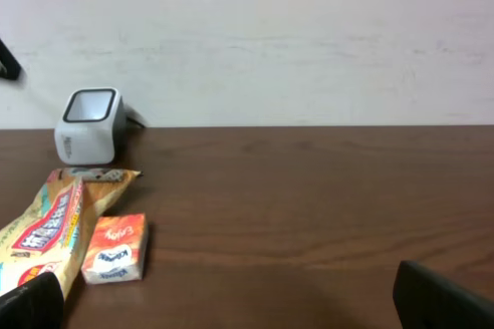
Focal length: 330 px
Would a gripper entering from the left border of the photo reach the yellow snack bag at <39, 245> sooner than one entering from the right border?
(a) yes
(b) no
(a)

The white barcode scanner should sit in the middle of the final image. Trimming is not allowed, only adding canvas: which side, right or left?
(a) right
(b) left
(b)

